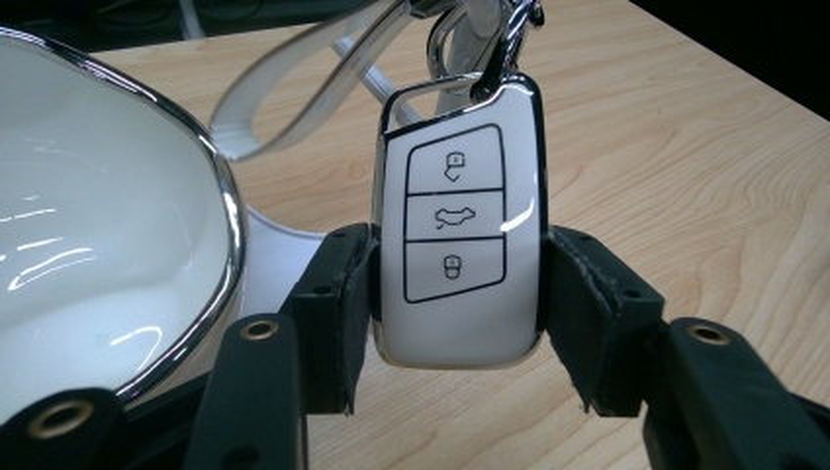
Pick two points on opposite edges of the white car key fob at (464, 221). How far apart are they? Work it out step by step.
Real size ≈ 3.8 cm
Opposite edges: (374, 221), (545, 221)
Size in the image = 545 - 374 = 171 px
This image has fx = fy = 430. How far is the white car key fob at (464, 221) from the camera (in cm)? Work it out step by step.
Depth = focal length · real size / size in the image = 430 · 3.8 / 171 = 9.6 cm
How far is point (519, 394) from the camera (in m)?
0.190
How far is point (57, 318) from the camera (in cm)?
16.2
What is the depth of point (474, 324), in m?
0.089
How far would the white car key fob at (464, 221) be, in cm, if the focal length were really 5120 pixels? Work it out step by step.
Depth = focal length · real size / size in the image = 5120 · 3.8 / 171 = 113.8 cm
